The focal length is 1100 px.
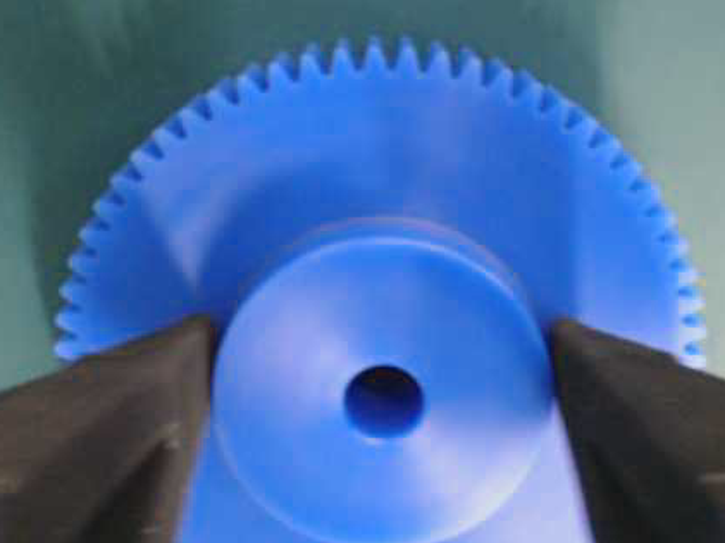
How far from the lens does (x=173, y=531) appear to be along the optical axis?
0.501 ft

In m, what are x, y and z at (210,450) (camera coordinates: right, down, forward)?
(-0.024, 0.028, 0.172)

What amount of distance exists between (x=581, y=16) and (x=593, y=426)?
7.1cm

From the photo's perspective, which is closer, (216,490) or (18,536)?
(18,536)

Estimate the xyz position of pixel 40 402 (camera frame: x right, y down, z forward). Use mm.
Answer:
(-35, 14, 121)

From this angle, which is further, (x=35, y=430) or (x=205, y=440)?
(x=205, y=440)

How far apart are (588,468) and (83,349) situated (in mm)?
81

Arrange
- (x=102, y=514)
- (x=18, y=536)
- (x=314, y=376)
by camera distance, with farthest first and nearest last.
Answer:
(x=314, y=376) > (x=102, y=514) > (x=18, y=536)

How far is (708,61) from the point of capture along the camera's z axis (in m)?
0.179

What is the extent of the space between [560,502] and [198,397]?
0.196 feet

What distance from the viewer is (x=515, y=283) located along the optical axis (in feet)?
0.535

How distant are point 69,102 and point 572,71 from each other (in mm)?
83

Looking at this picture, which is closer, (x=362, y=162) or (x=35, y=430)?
(x=35, y=430)

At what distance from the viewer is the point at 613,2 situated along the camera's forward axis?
176mm

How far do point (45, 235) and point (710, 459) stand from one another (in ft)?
0.413

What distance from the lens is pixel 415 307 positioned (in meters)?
0.157

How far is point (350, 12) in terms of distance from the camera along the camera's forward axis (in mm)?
178

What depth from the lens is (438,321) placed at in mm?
157

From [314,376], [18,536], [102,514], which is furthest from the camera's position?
[314,376]

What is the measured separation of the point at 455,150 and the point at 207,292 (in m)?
0.044

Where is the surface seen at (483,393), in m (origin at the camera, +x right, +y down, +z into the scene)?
(0.018, 0.018, 0.160)

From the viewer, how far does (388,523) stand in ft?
0.548

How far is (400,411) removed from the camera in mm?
168
